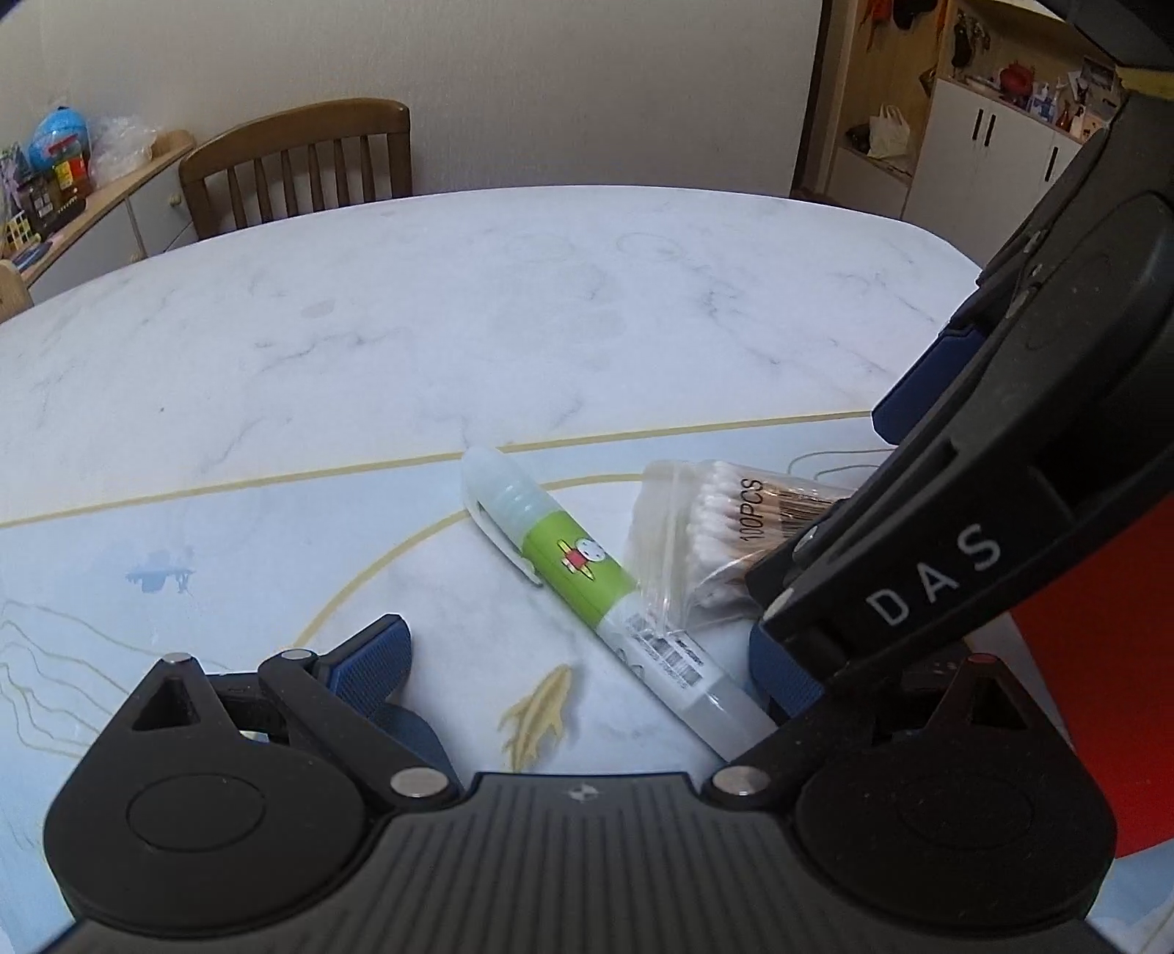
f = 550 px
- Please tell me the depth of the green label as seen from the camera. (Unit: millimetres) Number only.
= 157
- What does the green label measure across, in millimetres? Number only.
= 18
